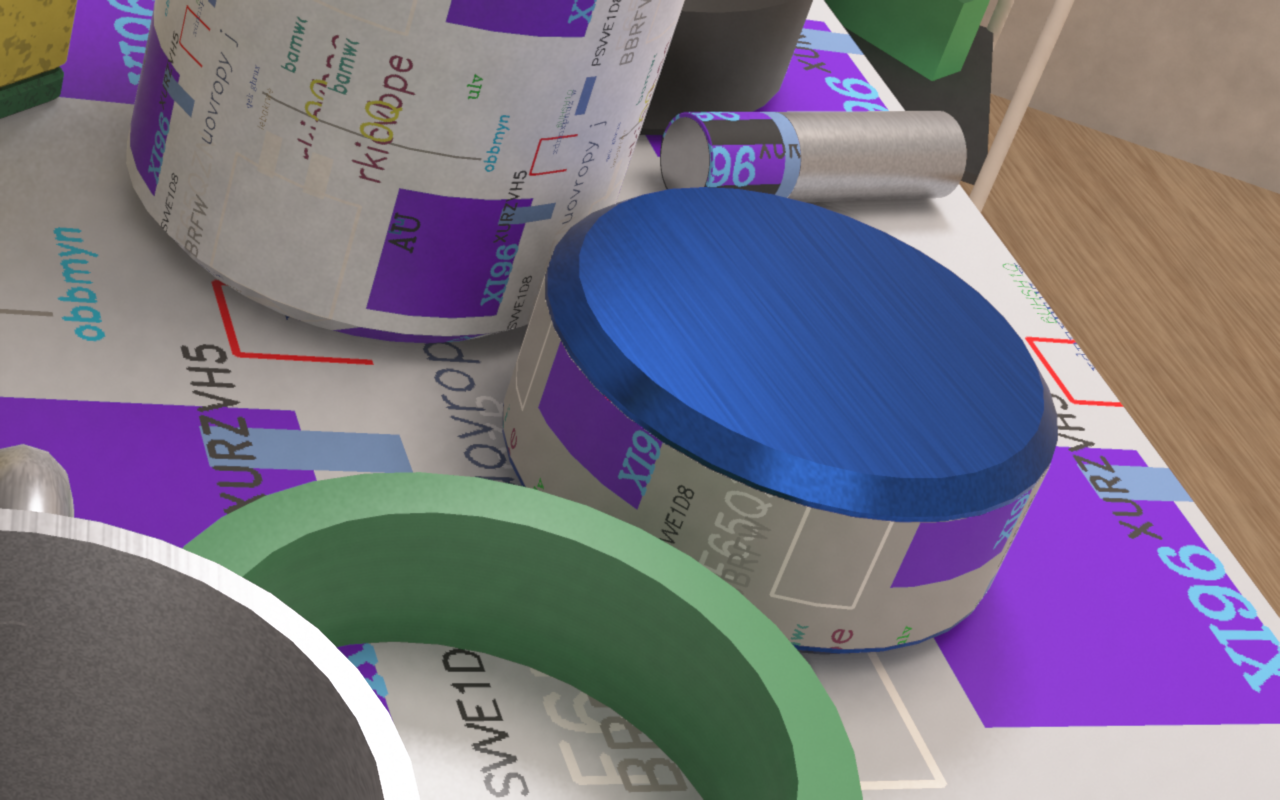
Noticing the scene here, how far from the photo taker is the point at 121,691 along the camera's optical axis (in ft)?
0.72

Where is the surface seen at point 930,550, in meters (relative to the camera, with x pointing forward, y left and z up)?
(0.343, -0.043, -0.022)

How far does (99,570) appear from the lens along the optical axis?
0.692ft

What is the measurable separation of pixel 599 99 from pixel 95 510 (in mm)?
103

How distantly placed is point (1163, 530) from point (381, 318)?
14.4 centimetres

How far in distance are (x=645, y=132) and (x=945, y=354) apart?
0.410ft

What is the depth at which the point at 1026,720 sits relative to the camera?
358mm

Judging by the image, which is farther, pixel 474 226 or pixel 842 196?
pixel 842 196

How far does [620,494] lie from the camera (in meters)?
0.34

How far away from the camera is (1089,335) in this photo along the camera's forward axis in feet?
7.58

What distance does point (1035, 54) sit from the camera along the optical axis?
5.424 ft

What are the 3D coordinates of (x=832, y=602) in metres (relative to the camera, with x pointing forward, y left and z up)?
(0.344, -0.028, -0.030)

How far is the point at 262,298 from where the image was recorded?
0.38m

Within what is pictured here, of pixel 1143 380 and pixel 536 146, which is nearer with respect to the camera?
pixel 536 146

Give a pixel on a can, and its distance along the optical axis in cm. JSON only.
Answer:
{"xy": [784, 409], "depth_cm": 34.3}

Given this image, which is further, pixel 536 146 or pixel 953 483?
pixel 536 146

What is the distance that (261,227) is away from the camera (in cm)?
37.3

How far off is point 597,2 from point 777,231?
0.175ft
